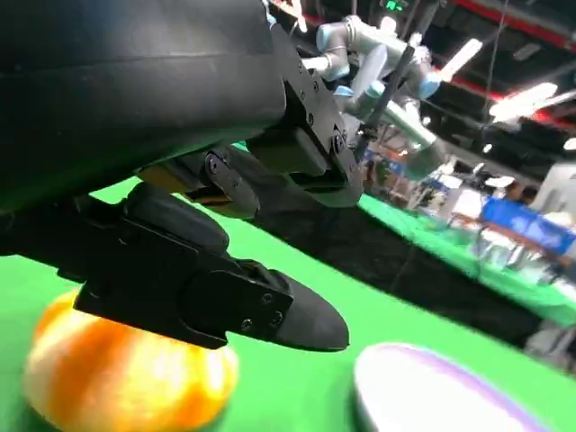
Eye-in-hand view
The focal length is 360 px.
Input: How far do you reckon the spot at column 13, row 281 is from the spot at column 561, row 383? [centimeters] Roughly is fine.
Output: around 69 centimeters
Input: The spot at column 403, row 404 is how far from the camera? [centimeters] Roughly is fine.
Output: around 28 centimeters
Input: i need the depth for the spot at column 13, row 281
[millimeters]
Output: around 240 millimeters
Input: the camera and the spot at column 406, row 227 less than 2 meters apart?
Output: yes
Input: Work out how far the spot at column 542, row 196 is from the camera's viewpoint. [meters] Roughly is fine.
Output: around 1.50 meters
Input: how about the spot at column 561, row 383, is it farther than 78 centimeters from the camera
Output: no
